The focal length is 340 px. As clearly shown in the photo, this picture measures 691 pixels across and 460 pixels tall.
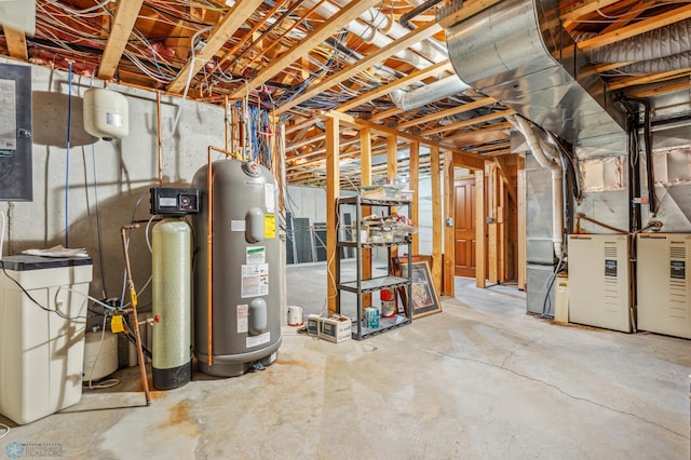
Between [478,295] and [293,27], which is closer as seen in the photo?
[293,27]

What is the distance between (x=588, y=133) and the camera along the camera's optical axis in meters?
3.58

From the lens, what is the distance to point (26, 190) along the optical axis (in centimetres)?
225

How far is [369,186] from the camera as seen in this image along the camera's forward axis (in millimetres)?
3559

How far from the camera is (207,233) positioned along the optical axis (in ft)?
7.78

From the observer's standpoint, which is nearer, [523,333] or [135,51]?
[135,51]

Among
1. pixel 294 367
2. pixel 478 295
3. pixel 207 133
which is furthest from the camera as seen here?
pixel 478 295

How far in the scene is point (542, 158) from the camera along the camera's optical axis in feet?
12.9

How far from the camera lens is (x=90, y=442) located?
1.74 metres

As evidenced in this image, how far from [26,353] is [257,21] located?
8.13 ft

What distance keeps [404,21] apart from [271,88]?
1.60 meters

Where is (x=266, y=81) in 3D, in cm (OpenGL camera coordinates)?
(-73, 137, -311)

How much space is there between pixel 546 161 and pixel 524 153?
0.89m

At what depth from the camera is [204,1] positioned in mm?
2062

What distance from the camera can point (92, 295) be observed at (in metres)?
2.58

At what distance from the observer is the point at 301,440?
175 centimetres

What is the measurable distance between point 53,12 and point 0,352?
2.12 m

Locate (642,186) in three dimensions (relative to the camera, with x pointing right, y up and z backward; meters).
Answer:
(3.24, 0.48, -3.68)

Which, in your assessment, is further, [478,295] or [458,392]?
[478,295]

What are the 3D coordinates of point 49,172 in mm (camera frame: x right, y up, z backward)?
(-2130, 415, -2426)

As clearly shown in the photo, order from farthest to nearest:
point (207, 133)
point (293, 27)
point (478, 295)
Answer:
point (478, 295), point (207, 133), point (293, 27)

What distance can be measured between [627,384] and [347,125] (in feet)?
11.4

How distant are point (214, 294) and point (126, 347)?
0.98m
